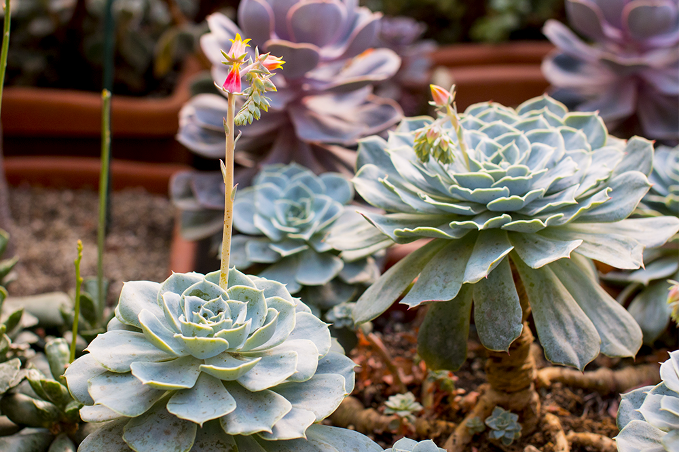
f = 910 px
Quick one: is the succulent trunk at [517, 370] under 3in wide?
Yes.

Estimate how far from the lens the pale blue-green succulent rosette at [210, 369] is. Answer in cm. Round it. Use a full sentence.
In camera coordinates, the pale blue-green succulent rosette at [210, 369] has a depth of 46cm.

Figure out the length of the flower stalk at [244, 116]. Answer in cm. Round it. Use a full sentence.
End to end, the flower stalk at [244, 116] spans about 12cm.

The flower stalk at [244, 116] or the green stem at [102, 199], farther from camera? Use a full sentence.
Of the flower stalk at [244, 116] and the green stem at [102, 199], the more distant from the viewpoint is the green stem.

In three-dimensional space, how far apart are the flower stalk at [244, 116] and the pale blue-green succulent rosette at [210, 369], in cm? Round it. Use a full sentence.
The pale blue-green succulent rosette at [210, 369] lies at a distance from the flower stalk at [244, 116] of about 13cm.

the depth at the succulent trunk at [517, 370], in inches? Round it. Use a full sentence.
The distance between the lens and the succulent trunk at [517, 370] is 23in.

